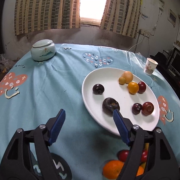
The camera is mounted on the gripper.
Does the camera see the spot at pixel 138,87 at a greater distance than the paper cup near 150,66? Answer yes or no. No.
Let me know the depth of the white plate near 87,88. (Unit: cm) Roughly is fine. Depth: 23 centimeters.
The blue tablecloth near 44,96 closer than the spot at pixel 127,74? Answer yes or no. Yes.
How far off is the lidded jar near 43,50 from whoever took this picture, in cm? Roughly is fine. Looks like 31 centimeters.
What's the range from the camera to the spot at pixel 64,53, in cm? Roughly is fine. Estimated at 41 centimeters.
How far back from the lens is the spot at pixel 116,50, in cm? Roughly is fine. The depth is 52 centimeters.
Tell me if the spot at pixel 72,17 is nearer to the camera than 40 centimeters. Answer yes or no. No.
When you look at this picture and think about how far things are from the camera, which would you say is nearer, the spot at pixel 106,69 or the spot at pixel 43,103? The spot at pixel 43,103 is in front.
